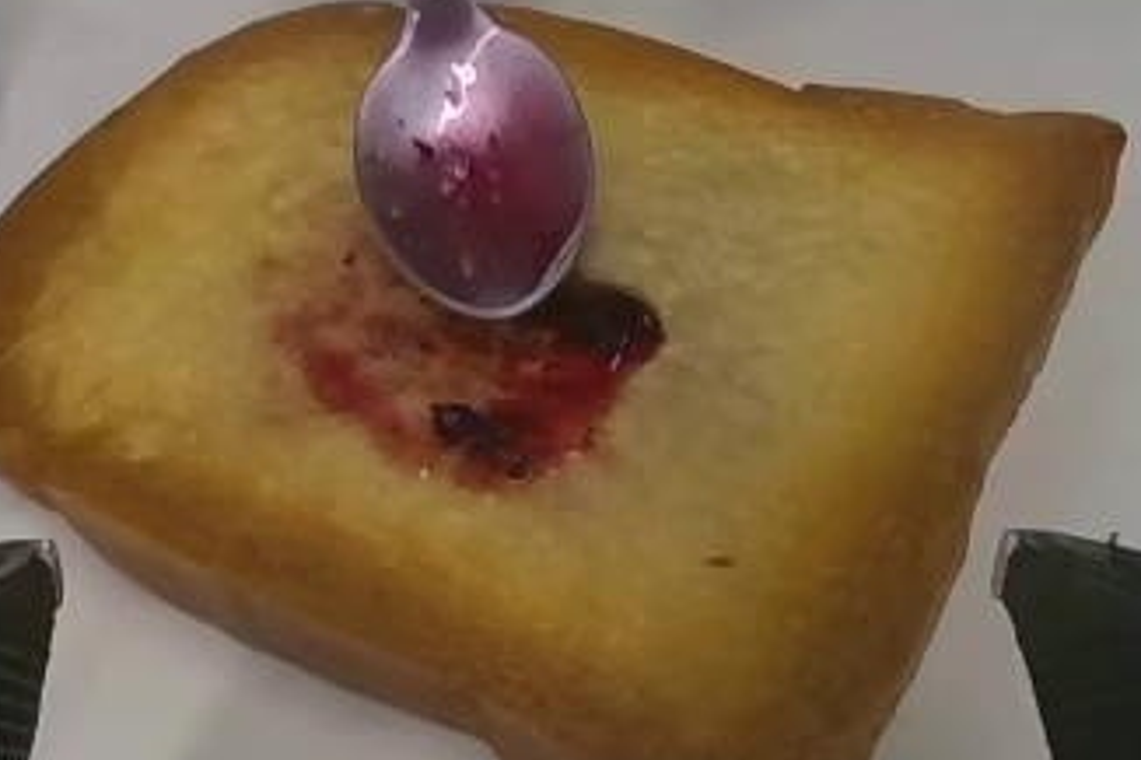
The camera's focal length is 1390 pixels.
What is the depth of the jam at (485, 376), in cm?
17.2
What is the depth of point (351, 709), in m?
0.16
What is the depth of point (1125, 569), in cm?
8.9
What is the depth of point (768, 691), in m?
0.13
